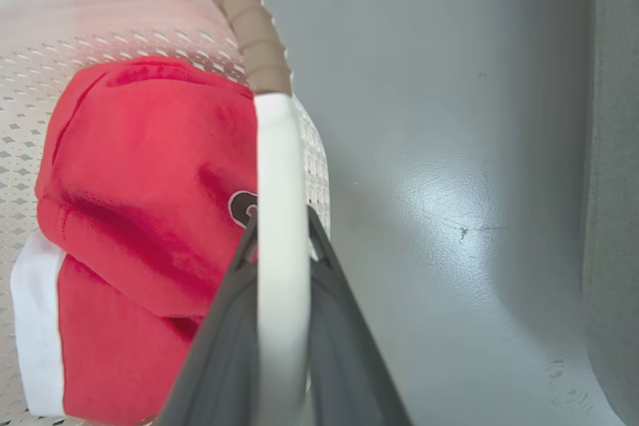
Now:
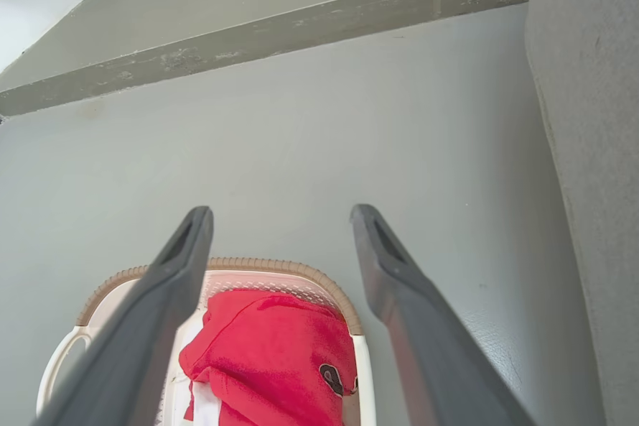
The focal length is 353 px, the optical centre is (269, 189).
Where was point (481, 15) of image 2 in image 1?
out of view
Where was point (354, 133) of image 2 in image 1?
out of view
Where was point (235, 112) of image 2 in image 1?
out of view
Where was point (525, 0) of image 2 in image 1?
out of view
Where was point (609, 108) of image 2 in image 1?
out of view
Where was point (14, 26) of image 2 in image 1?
out of view
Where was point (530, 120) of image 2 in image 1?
out of view
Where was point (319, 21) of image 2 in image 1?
out of view
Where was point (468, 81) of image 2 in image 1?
out of view
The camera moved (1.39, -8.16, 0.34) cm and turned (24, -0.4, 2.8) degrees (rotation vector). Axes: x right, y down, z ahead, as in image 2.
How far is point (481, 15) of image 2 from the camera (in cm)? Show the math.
Match in image 1: out of view, so can't triangulate
Depth ~ 45.6 cm
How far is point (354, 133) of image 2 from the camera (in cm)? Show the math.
Match in image 1: out of view, so can't triangulate
Depth ~ 46.2 cm
